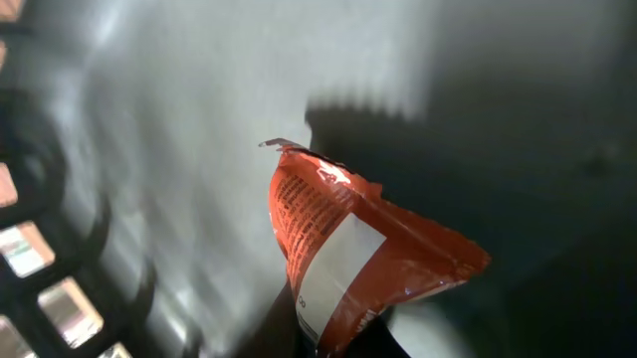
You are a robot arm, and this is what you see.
What is the Euclidean distance between the orange-red snack packet seen at 348,250 and point 549,114 (inches)? A rough figure will do. Answer in JSON.

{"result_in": 2}

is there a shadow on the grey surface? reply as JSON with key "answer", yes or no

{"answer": "yes"}

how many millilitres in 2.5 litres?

2500 ml

What's the camera's distance to point 200,122 (inches)? A rough figure will do. Answer in JSON.

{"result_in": 4}

What depth does the camera see point 412,160 at (inches)? A rough figure will do. Answer in JSON.

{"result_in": 3}

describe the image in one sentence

A close-up of a crumpled packet with a pale panel and small print at the bottom centre, over a blurry grey surface, with a dark grid-like structure at the left edge.

Give me the depth of point 397,151. I need it in inches. A rough figure will do. Answer in JSON.

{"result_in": 3}

